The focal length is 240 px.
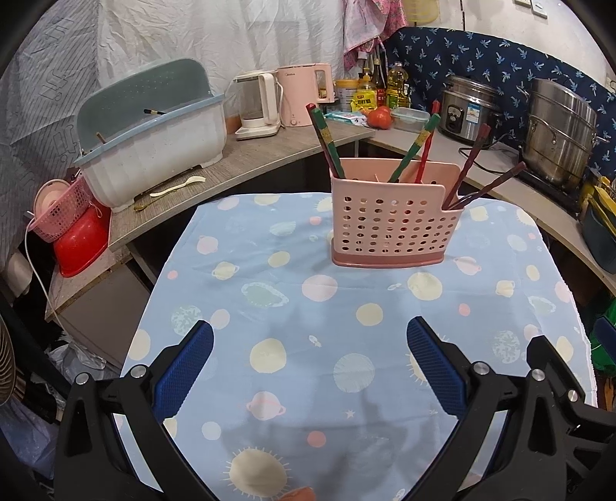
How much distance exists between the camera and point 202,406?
214 mm

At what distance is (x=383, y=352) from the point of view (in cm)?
25.3

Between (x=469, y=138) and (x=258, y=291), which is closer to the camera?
(x=258, y=291)

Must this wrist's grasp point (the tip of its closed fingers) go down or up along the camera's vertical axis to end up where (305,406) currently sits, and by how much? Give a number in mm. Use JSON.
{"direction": "down", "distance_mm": 133}

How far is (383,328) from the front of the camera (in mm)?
276

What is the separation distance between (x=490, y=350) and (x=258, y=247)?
15.21 inches

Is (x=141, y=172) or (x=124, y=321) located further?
(x=124, y=321)

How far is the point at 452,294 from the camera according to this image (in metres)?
0.29

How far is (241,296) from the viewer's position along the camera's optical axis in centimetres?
32.5

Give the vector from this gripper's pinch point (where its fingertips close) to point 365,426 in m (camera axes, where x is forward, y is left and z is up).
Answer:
(0.062, -0.060, -0.150)

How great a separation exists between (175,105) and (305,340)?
2.372 feet

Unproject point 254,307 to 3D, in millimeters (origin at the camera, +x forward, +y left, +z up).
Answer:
(310, 74, -78)

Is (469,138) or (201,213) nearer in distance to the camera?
(201,213)

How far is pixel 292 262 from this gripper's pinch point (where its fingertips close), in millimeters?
235

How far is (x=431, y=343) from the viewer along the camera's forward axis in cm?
8.5

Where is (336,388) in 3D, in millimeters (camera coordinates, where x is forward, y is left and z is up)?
(228, -31, -152)

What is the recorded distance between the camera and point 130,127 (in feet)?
1.54

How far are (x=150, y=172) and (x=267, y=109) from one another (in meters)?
0.40

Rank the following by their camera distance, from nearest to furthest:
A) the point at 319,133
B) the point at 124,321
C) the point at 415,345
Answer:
1. the point at 415,345
2. the point at 319,133
3. the point at 124,321

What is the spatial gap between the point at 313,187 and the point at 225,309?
0.85 meters

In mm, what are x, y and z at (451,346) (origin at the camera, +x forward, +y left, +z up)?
(79, -59, -40)

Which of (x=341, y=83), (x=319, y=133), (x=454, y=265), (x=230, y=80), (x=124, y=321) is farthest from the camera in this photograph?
(x=341, y=83)

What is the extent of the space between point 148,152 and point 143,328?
1.233 feet

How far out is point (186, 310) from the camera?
0.31 metres

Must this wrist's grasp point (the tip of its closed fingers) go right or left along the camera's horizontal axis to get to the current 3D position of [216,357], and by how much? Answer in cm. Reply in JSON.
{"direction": "left", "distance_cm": 11.5}

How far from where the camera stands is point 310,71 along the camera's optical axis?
62.8 centimetres

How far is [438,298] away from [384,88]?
3.342ft
